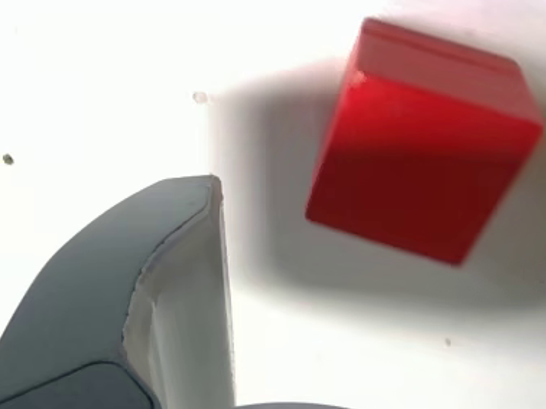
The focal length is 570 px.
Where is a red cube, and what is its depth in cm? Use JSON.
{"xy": [436, 127], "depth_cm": 11.7}
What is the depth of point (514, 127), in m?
0.113
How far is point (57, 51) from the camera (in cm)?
17.3
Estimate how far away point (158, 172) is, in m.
0.190
